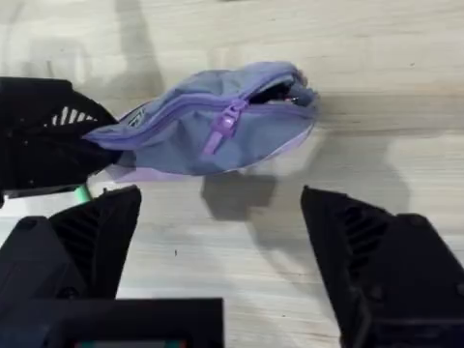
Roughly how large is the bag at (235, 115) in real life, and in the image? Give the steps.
Physical size ≈ 16.5 cm
Opposite edges: (122, 151), (312, 91)
Size in the image = √((312 − 122)² + (151 − 91)²) = 199 px
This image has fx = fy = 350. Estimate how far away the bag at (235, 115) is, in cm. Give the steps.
Depth = focal length × physical size / size in the image = 350 × 16.5 / 199 = 29.0 cm
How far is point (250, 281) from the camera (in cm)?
36.8
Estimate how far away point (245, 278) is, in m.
0.369
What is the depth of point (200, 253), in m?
0.378
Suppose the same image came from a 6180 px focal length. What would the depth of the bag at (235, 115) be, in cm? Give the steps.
Depth = focal length × physical size / size in the image = 6180 × 16.5 / 199 = 512.4 cm
